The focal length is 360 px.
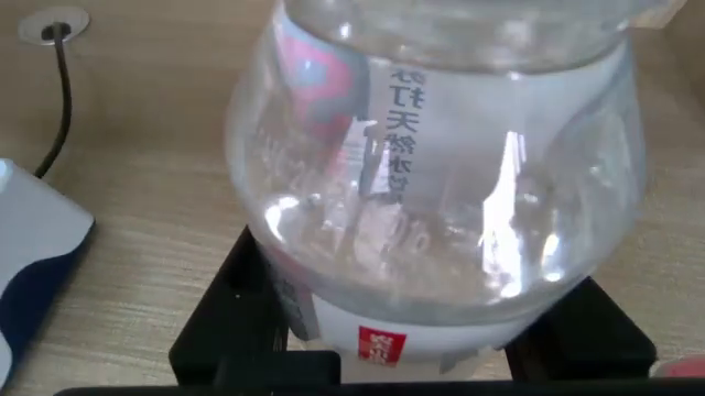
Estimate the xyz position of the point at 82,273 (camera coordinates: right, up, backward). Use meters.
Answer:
(-0.163, -0.047, -0.215)

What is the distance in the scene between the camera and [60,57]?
0.990 feet

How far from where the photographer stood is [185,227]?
0.771 feet

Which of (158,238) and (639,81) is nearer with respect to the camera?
(158,238)

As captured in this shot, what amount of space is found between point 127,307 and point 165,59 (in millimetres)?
225

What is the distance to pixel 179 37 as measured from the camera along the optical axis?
1.114 ft

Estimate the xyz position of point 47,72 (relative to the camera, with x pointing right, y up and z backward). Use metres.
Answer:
(-0.258, 0.105, -0.301)

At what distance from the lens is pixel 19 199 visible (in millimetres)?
173

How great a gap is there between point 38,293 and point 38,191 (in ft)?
0.175

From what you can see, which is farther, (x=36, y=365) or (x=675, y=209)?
(x=675, y=209)

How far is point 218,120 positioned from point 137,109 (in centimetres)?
7.0

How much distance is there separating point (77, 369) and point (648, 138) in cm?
41.6

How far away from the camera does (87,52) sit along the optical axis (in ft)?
1.054

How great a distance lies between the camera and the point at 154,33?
34.3 cm

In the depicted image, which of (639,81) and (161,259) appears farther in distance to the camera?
(639,81)

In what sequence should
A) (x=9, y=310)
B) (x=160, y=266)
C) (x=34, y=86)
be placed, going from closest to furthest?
(x=9, y=310) < (x=160, y=266) < (x=34, y=86)

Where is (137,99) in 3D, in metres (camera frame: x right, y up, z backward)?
(-0.179, 0.080, -0.296)

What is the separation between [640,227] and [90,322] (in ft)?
1.146

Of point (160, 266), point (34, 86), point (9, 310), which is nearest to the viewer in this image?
point (9, 310)

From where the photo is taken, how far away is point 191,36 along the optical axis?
0.340 metres

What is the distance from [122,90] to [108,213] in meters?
0.121

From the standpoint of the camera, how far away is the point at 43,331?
7.73 inches

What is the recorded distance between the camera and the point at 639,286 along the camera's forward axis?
8.66 inches
